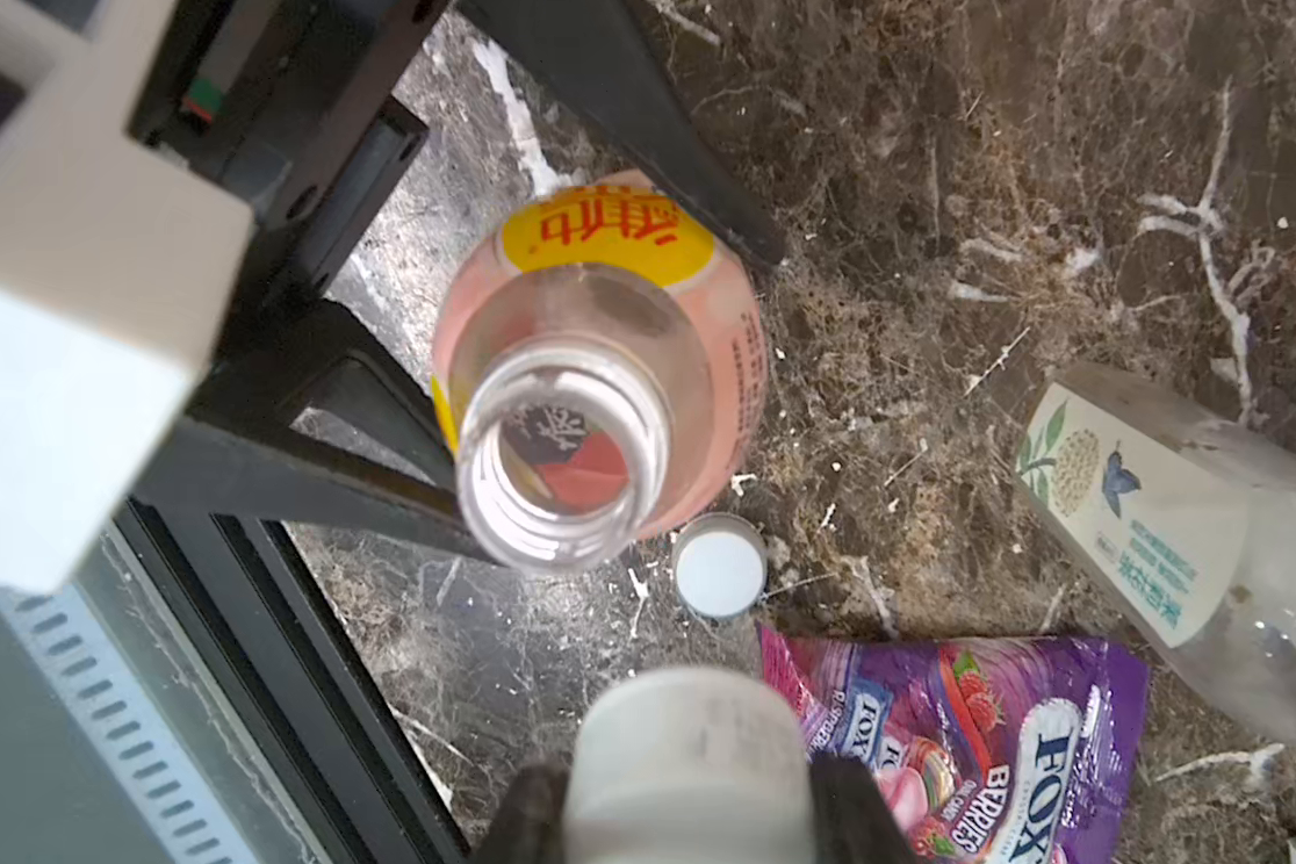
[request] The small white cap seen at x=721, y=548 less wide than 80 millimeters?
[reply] yes
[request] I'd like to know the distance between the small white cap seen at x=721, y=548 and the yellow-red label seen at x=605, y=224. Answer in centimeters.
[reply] approx 21.0 centimeters
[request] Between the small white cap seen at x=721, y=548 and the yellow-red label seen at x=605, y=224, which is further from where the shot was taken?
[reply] I think the small white cap.
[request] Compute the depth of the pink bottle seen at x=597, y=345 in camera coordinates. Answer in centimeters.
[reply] Maybe 12.5 centimeters.
